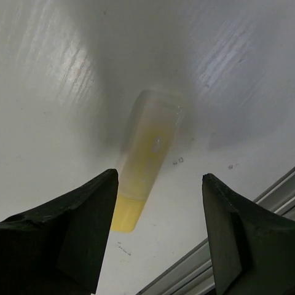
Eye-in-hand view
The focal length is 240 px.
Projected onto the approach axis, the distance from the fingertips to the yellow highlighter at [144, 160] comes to 1.2 cm.
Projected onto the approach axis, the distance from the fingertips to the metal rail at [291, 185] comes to 2.3 cm.
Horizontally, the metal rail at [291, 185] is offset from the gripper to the right.
